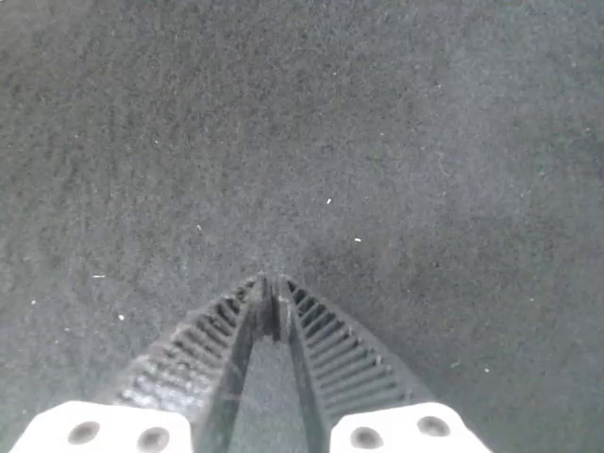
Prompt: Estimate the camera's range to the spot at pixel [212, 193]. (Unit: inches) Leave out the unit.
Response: 6.0

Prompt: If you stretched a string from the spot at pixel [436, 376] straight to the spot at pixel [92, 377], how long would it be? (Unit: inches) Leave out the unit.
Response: 4.7

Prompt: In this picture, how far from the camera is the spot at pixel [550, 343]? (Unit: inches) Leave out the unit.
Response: 5.9

